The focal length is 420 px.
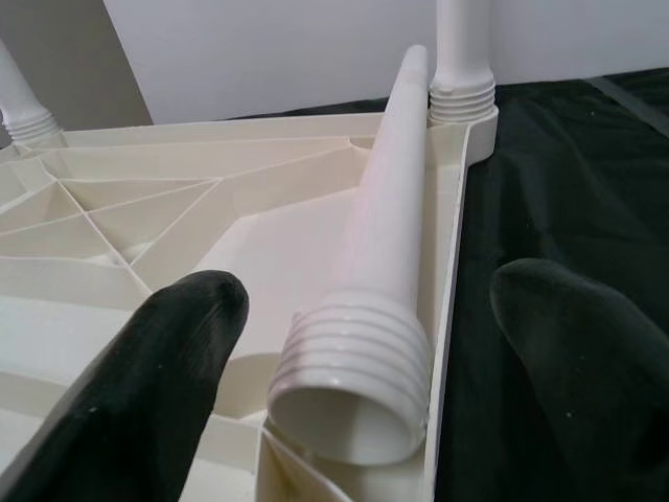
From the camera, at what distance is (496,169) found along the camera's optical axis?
1.036 feet

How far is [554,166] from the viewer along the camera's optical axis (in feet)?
1.00

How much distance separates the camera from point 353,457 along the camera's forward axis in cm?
11.0

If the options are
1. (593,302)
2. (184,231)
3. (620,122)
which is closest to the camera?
(593,302)

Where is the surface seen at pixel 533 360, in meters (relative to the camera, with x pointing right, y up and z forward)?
(0.040, -0.023, 0.084)

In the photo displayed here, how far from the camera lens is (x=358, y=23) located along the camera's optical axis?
1.470 ft

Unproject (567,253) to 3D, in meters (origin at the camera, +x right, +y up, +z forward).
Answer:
(0.117, -0.003, 0.213)

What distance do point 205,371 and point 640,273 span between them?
0.644 feet

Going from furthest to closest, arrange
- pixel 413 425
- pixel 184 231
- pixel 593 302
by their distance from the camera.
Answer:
1. pixel 184 231
2. pixel 413 425
3. pixel 593 302

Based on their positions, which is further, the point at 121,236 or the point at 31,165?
the point at 31,165

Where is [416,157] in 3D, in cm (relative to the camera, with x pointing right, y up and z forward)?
(4.4, 4.8, 22.8)

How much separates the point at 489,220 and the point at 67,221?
26.6 cm

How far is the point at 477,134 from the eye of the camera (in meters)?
0.31

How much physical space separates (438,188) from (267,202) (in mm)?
117

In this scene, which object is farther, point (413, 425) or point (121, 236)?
point (121, 236)

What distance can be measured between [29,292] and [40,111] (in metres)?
0.29

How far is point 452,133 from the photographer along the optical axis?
0.985 ft

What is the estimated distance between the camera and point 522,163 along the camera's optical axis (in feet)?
1.04

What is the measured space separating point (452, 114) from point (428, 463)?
26.2cm

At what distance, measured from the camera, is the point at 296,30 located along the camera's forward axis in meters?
0.47

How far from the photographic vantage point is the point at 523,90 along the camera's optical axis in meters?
0.44

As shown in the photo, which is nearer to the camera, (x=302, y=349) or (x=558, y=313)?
(x=558, y=313)

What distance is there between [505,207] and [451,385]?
15.3cm
